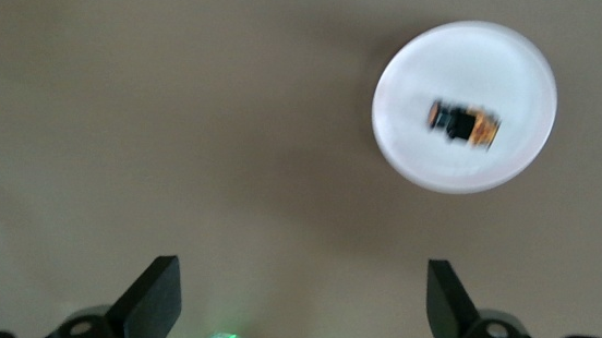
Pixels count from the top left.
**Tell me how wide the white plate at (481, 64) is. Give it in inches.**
7.5 in.

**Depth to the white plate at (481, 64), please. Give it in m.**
0.430 m.

